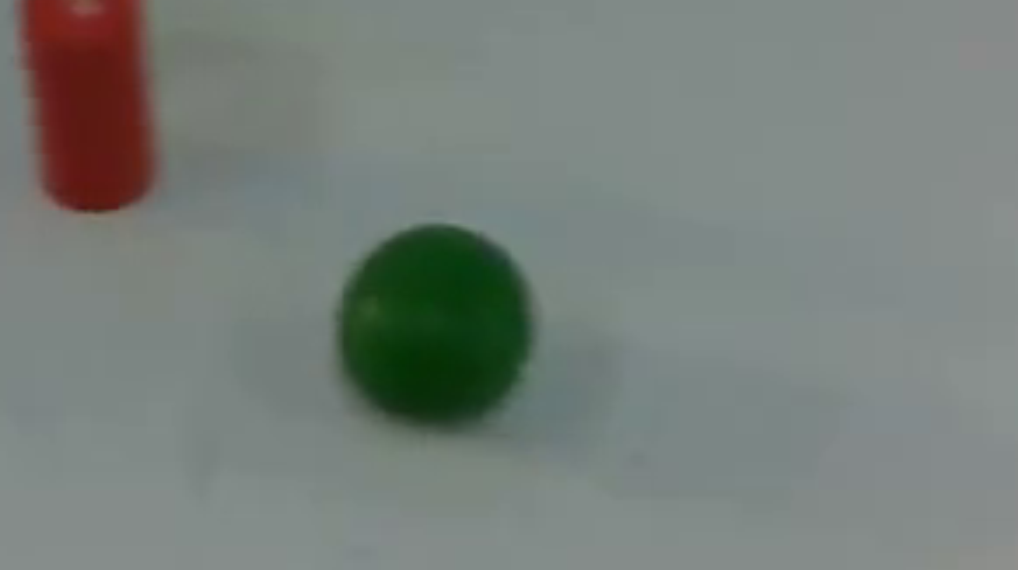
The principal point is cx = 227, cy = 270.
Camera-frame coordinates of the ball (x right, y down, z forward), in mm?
(46, 11, 457)
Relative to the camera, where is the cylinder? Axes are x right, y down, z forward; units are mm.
(-32, -42, 490)
